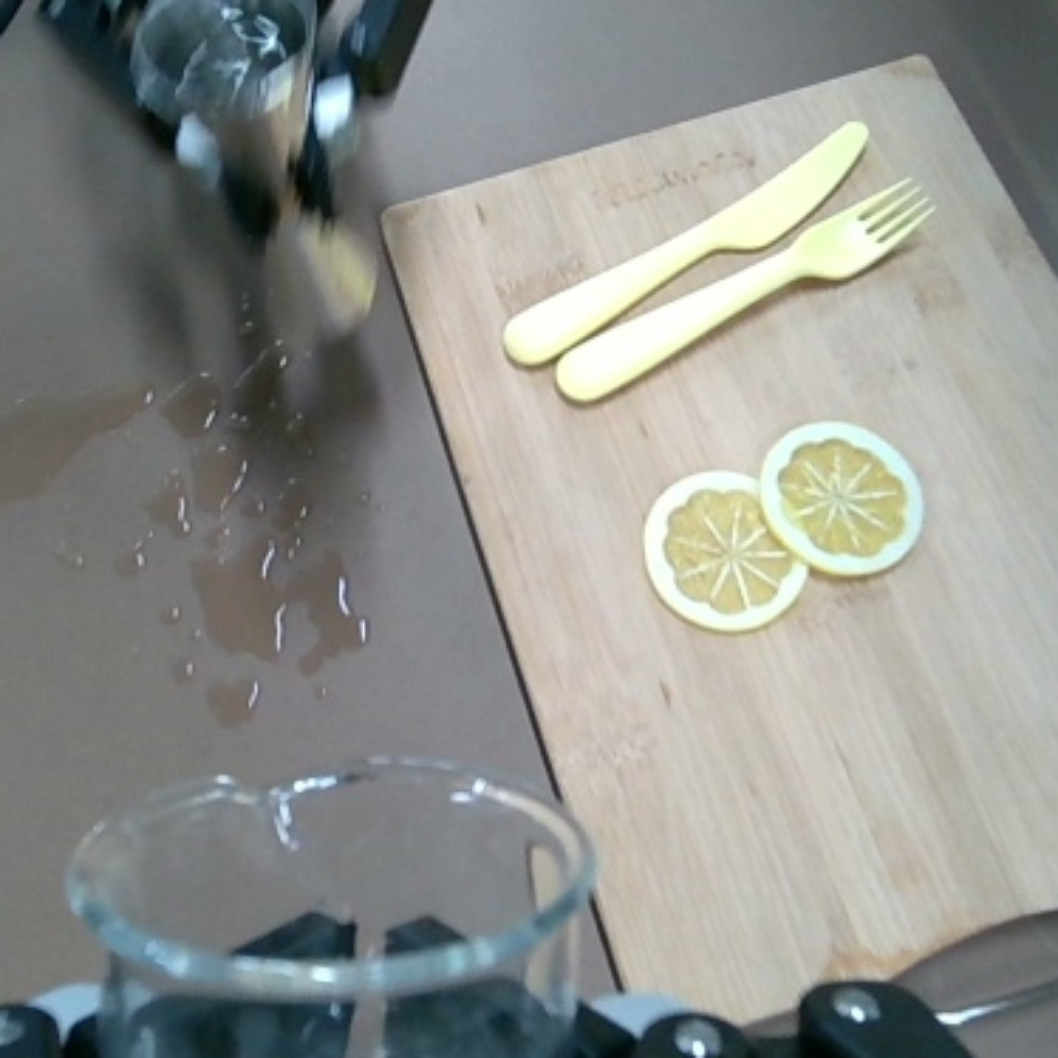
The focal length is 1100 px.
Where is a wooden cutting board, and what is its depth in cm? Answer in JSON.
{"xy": [960, 697], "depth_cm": 36.3}
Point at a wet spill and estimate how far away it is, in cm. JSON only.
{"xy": [241, 513], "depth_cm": 42.8}
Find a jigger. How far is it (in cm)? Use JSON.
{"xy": [233, 41], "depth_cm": 30.3}
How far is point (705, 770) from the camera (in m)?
0.362
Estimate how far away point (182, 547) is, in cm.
42.5
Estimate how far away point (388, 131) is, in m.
0.482
